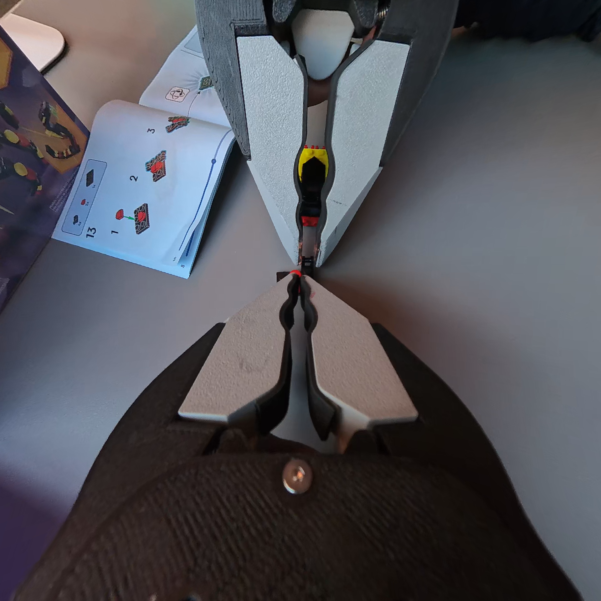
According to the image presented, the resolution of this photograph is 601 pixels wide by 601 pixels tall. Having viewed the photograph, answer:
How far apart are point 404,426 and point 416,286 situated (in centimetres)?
12.1

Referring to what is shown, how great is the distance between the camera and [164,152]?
171 millimetres

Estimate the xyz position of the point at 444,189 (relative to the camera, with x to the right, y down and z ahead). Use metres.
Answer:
(0.107, -0.083, 0.188)

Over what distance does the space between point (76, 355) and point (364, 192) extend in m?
0.189

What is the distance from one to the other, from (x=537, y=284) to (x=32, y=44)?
460 millimetres

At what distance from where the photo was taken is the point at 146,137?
0.174 m

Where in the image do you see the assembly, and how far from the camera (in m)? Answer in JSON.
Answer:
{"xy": [312, 182], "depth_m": 0.173}

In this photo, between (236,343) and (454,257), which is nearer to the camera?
(236,343)

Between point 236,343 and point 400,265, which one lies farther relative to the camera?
point 400,265

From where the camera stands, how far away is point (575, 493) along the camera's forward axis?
0.429ft

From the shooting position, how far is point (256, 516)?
0.045 m

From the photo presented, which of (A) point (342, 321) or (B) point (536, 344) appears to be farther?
(B) point (536, 344)

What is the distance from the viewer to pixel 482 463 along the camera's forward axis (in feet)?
0.182

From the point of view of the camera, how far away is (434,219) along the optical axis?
0.180 meters

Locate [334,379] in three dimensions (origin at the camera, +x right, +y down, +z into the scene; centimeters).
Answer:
(1.0, 2.3, 7.4)

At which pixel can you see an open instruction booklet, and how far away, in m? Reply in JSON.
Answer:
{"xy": [140, 195], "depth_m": 0.170}

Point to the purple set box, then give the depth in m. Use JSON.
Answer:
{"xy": [26, 146], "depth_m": 0.147}

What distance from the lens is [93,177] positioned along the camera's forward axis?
17.5cm

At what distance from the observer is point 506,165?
0.195 meters

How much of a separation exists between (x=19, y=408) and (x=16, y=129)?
0.156m
